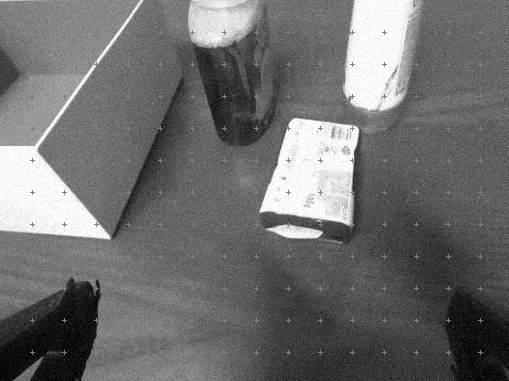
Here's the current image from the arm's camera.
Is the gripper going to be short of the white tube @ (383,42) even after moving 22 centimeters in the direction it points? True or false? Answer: False.
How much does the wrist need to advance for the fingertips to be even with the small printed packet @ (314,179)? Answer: Approx. 13.7 centimeters.
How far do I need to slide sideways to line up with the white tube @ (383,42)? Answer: Right by 7.2 centimeters.
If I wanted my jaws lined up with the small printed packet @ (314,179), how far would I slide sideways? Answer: Right by 2.8 centimeters.
